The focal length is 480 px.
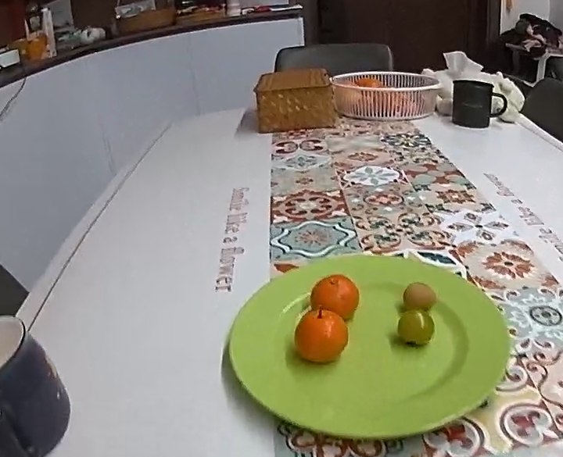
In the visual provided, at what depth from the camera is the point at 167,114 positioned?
2050 millimetres

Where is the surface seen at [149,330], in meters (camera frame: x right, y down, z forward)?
(-0.124, 0.090, 0.432)

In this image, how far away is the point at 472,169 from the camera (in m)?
0.732

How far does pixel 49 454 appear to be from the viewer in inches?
12.05

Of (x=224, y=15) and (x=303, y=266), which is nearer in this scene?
(x=303, y=266)

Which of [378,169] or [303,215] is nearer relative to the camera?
[303,215]

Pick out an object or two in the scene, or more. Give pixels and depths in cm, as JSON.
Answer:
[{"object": "black mug", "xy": [474, 103], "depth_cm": 94.0}, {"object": "wicker box", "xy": [295, 99], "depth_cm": 96.7}, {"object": "white basket", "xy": [385, 93], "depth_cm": 98.7}, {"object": "green plate", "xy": [421, 390], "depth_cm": 31.4}, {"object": "small green fruit", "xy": [414, 327], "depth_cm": 35.4}, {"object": "dark blue mug", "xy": [3, 395], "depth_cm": 27.1}]

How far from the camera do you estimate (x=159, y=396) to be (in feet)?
1.149

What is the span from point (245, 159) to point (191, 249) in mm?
325

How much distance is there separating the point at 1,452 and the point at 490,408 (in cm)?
34.2

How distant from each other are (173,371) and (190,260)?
18.4 centimetres

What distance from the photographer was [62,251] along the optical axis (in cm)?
62.1

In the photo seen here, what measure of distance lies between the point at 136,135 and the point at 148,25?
0.504m

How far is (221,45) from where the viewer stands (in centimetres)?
193.3

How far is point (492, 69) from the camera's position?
222.5 centimetres

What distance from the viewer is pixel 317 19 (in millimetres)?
2251

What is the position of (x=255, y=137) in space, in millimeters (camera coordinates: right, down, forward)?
(-56, -190, 984)

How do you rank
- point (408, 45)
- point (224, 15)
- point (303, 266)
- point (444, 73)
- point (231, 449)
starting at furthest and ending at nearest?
point (408, 45) → point (224, 15) → point (444, 73) → point (303, 266) → point (231, 449)
